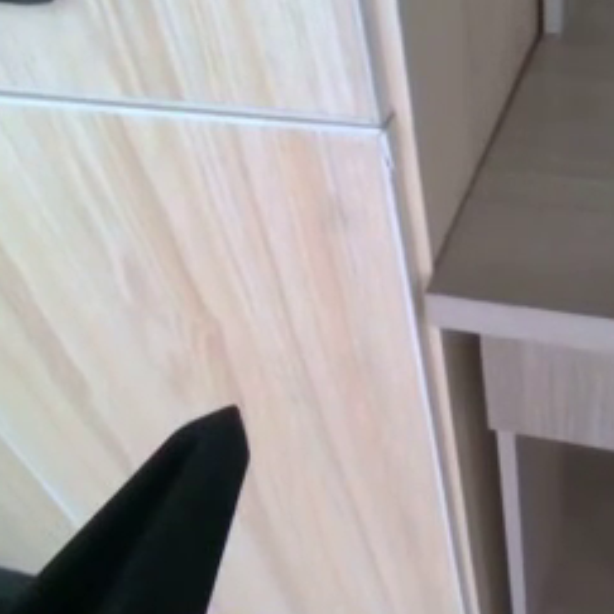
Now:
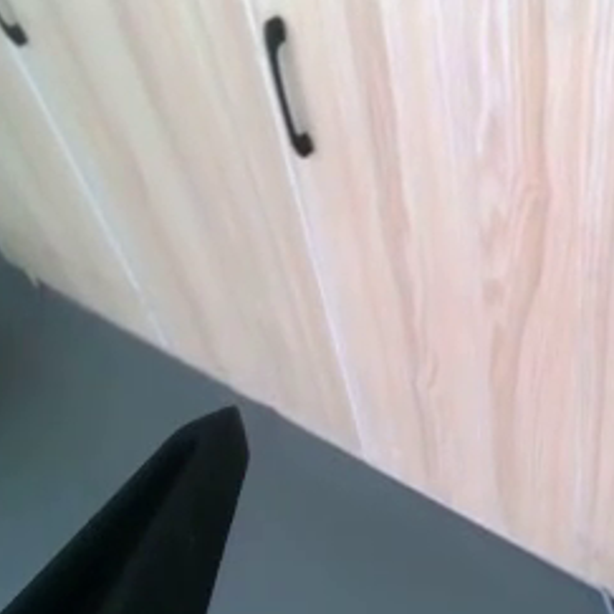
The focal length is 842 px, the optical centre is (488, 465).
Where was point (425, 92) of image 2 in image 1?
[43, 248]
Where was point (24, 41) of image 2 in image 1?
out of view
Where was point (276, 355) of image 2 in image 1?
[5, 525]
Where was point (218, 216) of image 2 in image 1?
out of view
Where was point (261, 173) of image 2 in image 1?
out of view
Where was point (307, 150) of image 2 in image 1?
out of view
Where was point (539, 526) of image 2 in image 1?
out of view
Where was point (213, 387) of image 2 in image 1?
out of view
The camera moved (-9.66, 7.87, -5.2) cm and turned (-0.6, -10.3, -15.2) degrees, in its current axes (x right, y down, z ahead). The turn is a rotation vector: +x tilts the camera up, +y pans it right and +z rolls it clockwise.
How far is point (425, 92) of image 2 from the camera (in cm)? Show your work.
In image 1: (43, 248)
Lens distortion: small
Without the rotation = (43, 248) rotated by (0.6, 10.3, 15.2) degrees = (286, 170)
Parallax in x = 286 - 425 = -139 px
Pixels from centre = 286 - 488 = -202 px
Depth = (focal length * move right - pixels from centre * move ahead) / parallax = (842 * (-9.66) - (-202) * (-5.2)) / (-139) = (-8133.72 - 1050.4) / (-139) = -9184.12 / (-139) = 66.1 cm
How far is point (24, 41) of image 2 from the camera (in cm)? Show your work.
In image 1: out of view, so can't triangulate
Depth by eye ~ 91.8 cm
